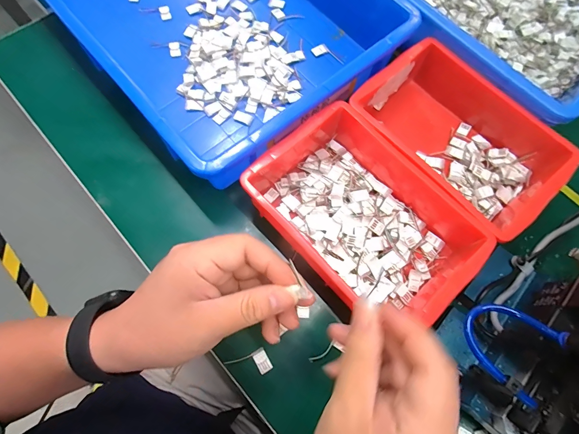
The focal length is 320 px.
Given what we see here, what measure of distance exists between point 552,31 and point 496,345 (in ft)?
1.232

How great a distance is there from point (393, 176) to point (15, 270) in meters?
1.135

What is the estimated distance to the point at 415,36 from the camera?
328 millimetres

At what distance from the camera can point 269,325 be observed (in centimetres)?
23.3

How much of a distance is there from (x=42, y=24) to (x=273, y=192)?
0.349 m

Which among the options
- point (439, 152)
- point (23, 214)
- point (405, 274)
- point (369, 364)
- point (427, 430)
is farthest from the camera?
point (23, 214)

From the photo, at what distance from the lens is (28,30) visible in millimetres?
374

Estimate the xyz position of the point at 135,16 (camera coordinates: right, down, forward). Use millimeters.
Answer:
(-189, -246, 389)

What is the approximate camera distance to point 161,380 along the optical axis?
0.451 meters

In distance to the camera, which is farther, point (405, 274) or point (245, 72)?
point (245, 72)

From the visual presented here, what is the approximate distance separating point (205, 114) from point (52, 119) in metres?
0.174

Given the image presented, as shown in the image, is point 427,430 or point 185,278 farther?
point 185,278

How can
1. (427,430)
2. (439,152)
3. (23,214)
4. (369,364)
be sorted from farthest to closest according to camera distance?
(23,214) > (439,152) > (369,364) > (427,430)

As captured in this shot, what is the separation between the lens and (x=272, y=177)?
1.084 feet

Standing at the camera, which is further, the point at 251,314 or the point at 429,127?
the point at 429,127

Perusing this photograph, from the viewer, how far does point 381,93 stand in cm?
33.4

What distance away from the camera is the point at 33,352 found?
10.18 inches

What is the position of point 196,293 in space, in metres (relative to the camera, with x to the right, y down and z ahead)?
(-0.059, 0.048, 0.199)

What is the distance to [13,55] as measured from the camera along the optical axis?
366 millimetres

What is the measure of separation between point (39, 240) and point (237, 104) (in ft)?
5.463

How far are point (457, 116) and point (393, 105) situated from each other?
7.4 cm

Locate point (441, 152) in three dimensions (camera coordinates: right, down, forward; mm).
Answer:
(169, -71, 352)

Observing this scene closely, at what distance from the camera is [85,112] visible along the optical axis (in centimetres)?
37.3
